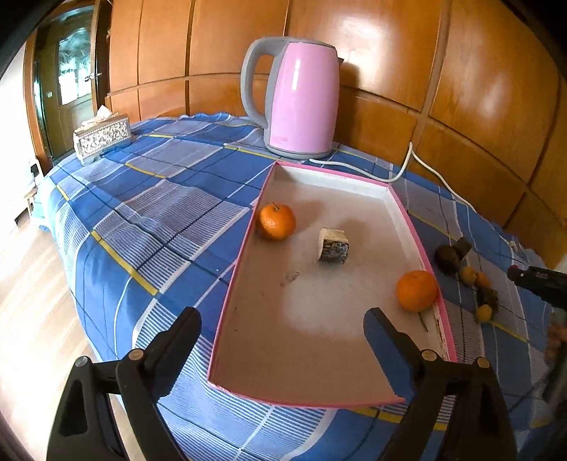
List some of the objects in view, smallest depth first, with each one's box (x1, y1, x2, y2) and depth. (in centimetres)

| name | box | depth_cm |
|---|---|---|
| shallow white pink box | [208, 162, 456, 408] | 15.9 |
| orange fruit | [396, 270, 438, 312] | 16.1 |
| orange fruit | [259, 202, 296, 240] | 20.6 |
| dark brown round object | [434, 245, 461, 276] | 22.5 |
| pink electric kettle | [241, 37, 339, 160] | 34.4 |

